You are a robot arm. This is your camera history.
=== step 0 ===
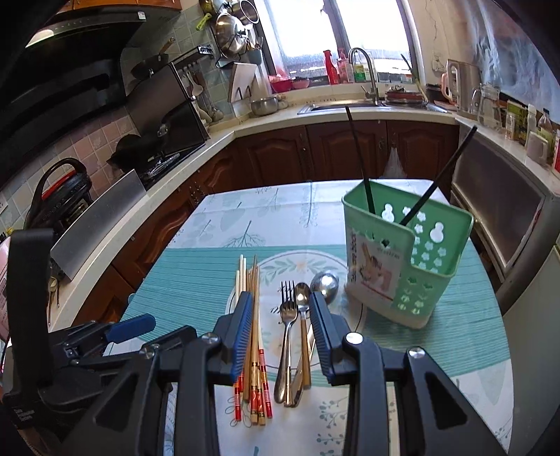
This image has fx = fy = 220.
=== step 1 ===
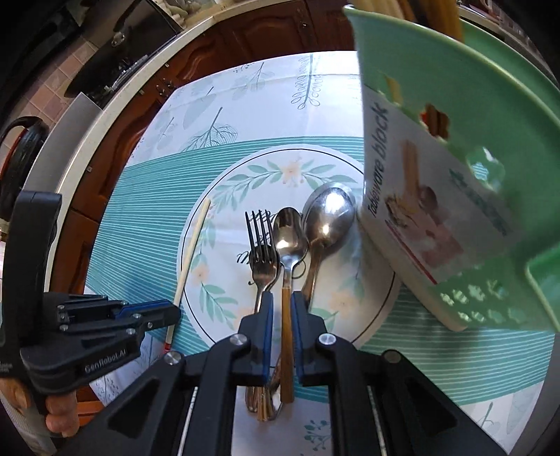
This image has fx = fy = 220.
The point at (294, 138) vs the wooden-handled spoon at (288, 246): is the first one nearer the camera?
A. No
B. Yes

A.

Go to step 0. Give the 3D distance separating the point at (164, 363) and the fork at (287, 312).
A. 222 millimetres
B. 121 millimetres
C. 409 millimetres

A.

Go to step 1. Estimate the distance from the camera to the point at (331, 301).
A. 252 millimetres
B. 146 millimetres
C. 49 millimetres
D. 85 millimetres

B.

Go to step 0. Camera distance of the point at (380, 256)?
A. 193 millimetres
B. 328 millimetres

A.

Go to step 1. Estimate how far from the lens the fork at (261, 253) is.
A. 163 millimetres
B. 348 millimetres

A.

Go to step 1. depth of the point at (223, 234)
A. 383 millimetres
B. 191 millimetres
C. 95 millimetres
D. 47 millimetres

B.

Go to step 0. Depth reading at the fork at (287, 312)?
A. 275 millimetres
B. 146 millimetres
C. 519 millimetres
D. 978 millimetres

A.

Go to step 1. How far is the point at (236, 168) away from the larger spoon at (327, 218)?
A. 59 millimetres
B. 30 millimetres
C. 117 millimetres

C.

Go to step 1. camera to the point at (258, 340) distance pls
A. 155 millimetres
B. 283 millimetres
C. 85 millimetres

C.

